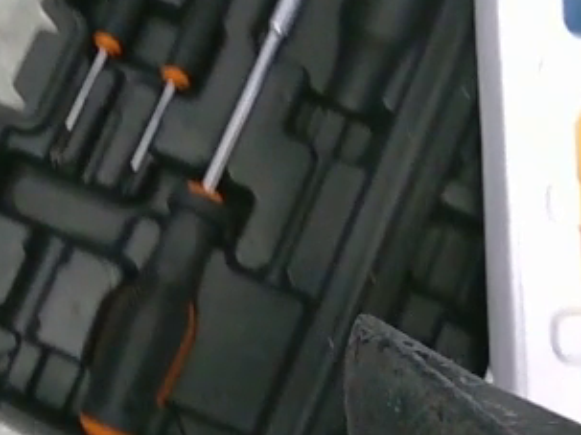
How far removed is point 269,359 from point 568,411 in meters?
0.099

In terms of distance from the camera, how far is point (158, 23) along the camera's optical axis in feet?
1.066

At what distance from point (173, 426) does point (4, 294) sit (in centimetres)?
8.0

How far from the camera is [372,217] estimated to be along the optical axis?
0.310 m

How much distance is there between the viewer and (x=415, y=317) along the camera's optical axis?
12.39 inches

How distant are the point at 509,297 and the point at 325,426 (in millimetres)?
75

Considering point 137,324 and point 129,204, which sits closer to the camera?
point 137,324

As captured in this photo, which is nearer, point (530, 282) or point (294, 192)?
point (530, 282)

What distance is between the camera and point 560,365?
0.271 m

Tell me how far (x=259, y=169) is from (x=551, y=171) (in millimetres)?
98

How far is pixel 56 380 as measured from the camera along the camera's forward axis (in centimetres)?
29.8

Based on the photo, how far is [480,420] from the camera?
0.327ft

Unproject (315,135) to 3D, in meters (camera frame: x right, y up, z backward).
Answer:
(0.008, 0.032, -0.326)

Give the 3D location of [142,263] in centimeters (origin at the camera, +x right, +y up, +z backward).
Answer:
(-5.5, -1.7, -30.2)

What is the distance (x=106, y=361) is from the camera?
28.4cm

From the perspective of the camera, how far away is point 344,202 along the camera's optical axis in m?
0.314

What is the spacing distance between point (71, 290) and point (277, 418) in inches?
3.43

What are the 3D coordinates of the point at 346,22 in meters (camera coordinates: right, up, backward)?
(0.020, 0.077, -0.336)

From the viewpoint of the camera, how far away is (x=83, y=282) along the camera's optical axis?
0.976 ft

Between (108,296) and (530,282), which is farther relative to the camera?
(108,296)

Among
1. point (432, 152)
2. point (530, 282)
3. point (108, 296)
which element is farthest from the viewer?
point (432, 152)

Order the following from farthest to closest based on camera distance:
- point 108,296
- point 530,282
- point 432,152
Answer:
point 432,152
point 108,296
point 530,282

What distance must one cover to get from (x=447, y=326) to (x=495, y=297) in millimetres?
33
